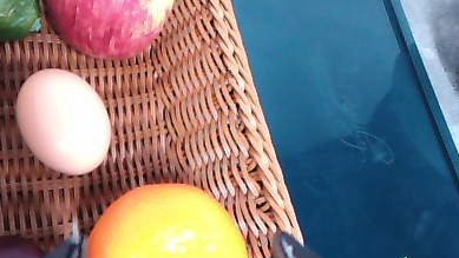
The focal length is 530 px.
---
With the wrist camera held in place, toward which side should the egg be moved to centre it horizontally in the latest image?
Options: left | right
right
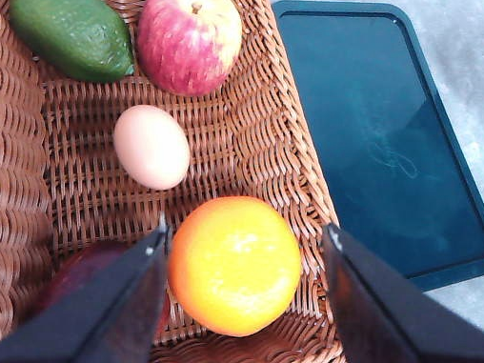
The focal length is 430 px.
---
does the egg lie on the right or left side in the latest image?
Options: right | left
left
